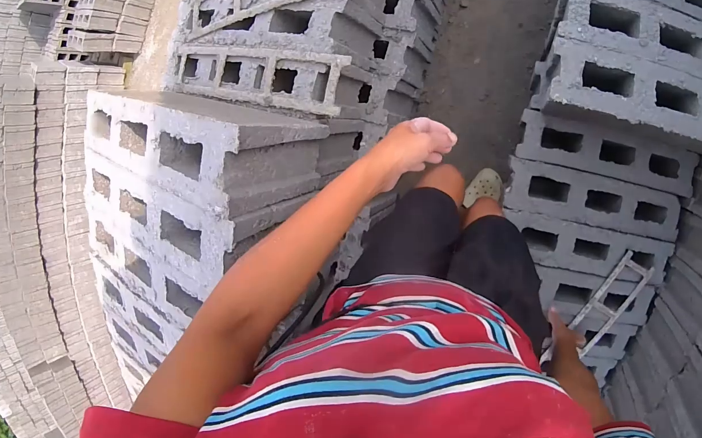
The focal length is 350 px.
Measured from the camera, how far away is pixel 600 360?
2.043ft

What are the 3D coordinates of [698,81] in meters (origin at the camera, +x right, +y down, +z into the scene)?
(0.485, -0.196, 0.282)

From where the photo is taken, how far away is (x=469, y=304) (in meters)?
0.36

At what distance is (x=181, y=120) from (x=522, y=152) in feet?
1.90

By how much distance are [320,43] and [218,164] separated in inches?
10.32

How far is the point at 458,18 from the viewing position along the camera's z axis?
959mm

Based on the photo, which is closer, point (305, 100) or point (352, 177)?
point (352, 177)

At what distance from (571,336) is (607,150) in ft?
1.23

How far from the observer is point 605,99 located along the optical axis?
359 mm

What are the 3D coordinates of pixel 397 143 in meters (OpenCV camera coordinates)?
(0.046, -0.076, 0.346)

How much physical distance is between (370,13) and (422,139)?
1.084ft

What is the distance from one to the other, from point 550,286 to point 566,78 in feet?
1.44

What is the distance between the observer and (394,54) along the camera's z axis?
0.63 meters

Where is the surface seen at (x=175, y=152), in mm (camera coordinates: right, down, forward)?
(-226, -79, 400)

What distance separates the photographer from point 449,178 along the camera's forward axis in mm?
616

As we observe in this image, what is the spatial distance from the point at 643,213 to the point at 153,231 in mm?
850

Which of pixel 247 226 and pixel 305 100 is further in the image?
pixel 305 100

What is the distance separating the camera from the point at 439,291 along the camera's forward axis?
37.1cm

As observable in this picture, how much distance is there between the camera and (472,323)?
26.3 centimetres

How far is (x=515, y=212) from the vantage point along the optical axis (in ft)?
2.06
